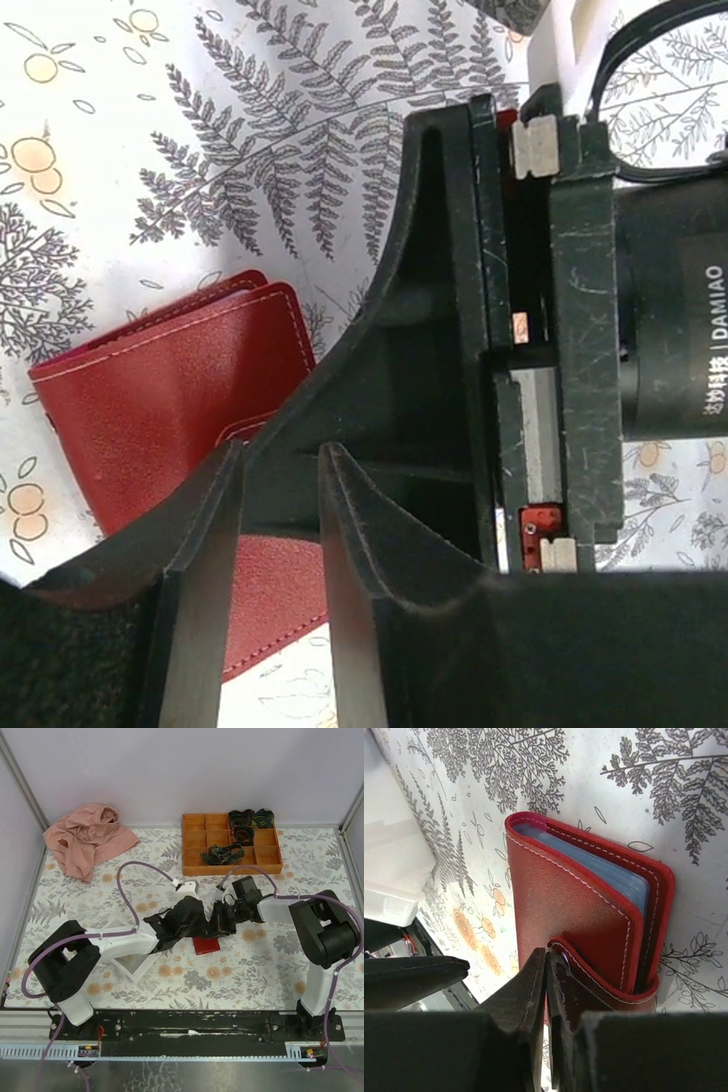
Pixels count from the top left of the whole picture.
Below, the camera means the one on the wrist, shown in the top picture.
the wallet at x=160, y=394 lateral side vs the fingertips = left
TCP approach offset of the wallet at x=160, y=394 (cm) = 2.9
